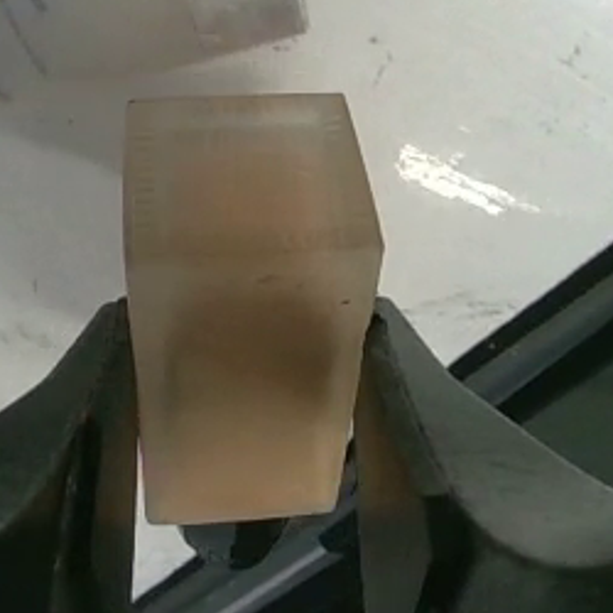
Input: what is distance of the peach tube to the camera
Use centimeters. Reply in plain English.
Output: The camera depth at the peach tube is 12.4 centimetres.
Input: Tell me if the peach tube would slide into a 2 centimetres opening without touching the sides.
Output: No.
